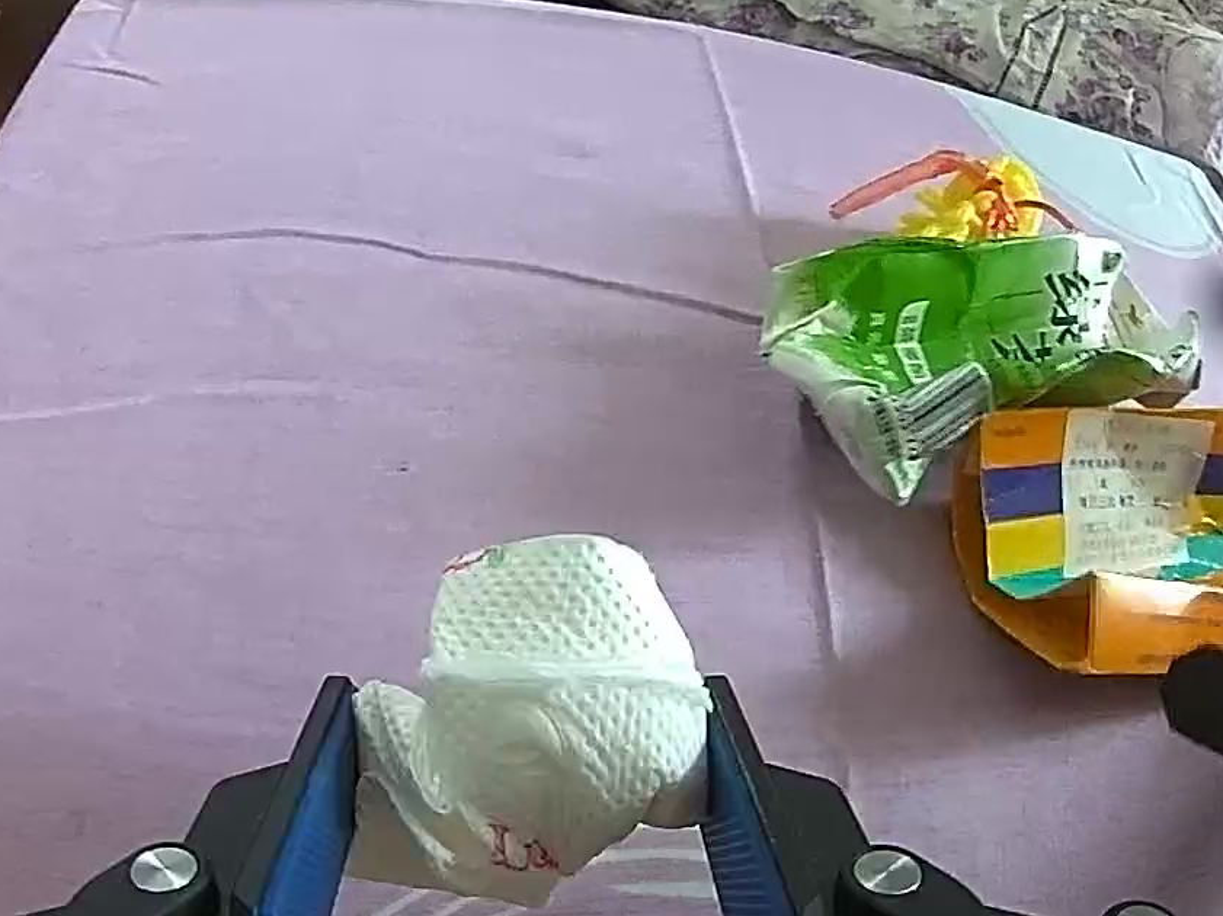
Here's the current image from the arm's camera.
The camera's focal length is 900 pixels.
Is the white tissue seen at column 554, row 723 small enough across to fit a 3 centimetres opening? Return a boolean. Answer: False
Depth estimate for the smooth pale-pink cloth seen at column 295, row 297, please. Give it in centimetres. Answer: 20.4 centimetres or so.
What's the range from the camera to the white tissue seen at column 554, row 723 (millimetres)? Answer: The white tissue seen at column 554, row 723 sits about 101 millimetres away.
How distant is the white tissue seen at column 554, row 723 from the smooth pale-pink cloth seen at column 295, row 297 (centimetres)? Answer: I get 13.8 centimetres.
